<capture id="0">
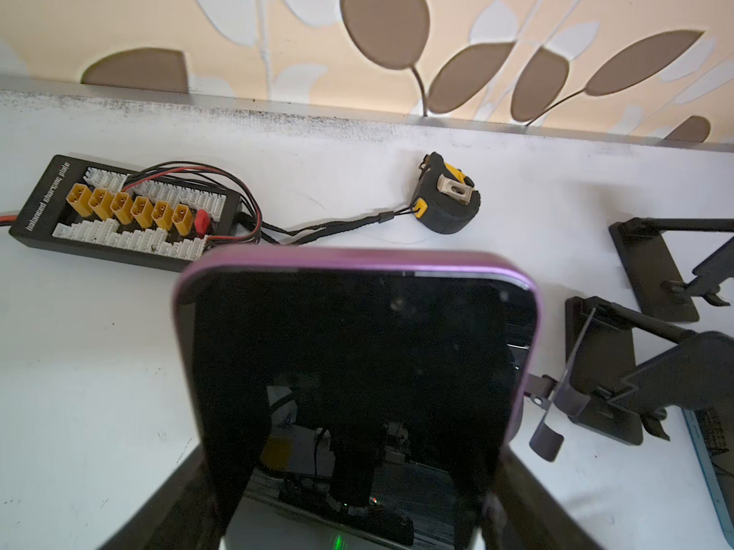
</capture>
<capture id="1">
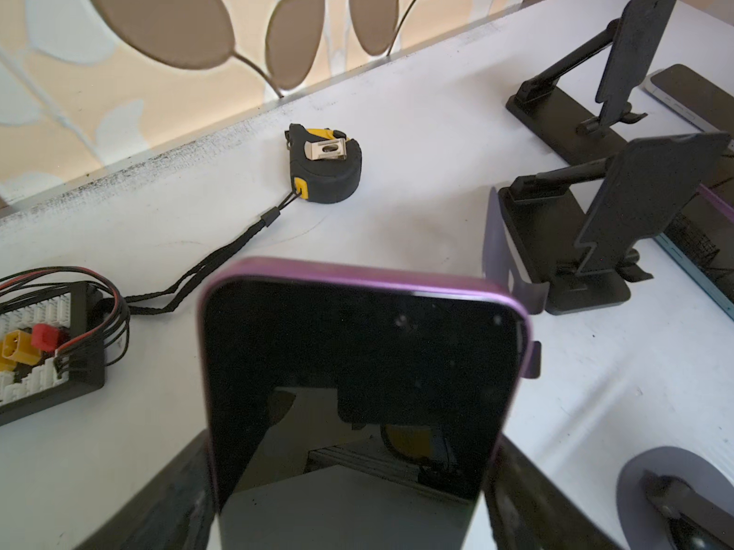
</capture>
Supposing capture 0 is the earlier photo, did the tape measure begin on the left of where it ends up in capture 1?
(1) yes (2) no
2
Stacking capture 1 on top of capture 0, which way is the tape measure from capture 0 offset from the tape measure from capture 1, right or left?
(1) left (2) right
2
